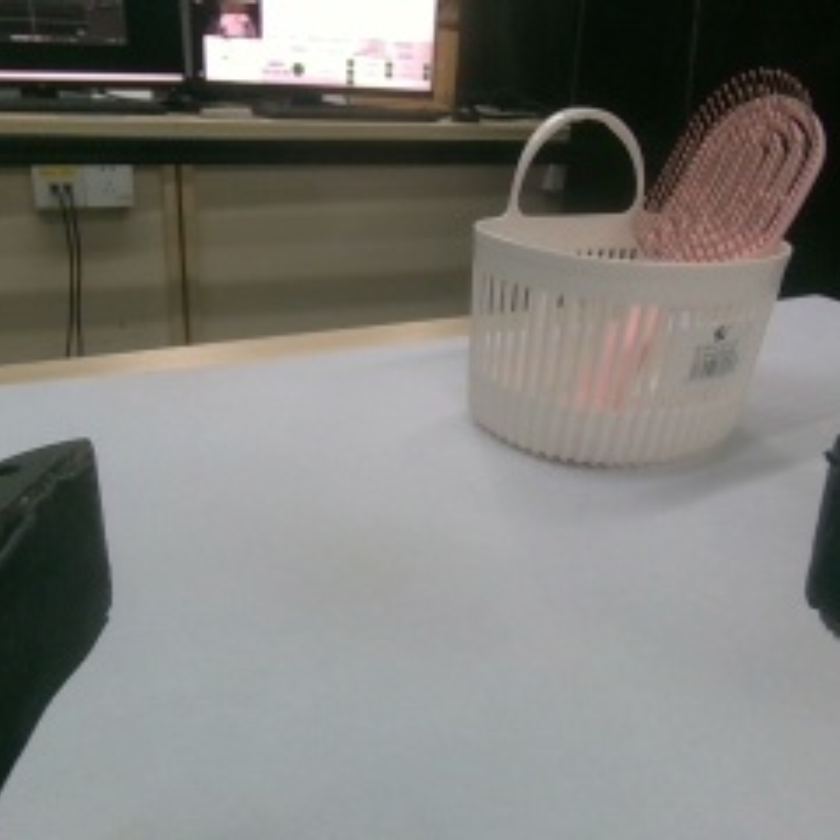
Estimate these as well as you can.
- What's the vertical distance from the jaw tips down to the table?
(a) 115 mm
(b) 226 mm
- a
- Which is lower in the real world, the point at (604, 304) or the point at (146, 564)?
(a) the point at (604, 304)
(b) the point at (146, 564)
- b
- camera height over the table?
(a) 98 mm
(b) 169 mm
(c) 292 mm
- b
